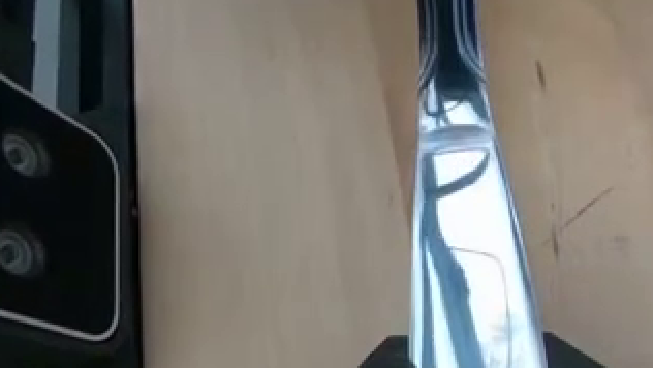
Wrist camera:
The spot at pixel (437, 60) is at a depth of 10 cm.
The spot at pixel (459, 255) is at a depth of 9 cm.
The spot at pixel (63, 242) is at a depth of 13 cm.
